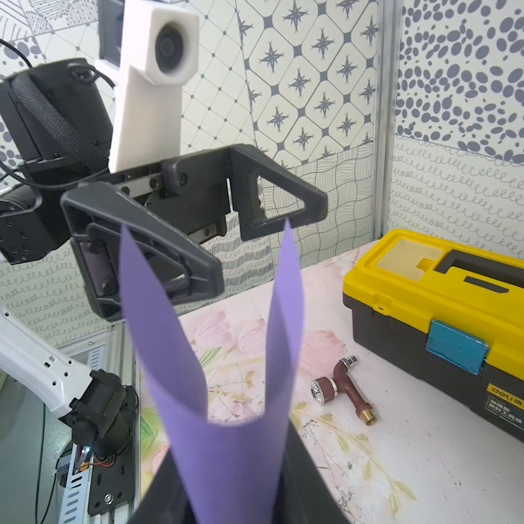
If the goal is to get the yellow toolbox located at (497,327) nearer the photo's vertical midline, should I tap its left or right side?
right
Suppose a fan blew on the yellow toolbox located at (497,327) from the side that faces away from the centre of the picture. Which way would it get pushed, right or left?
left
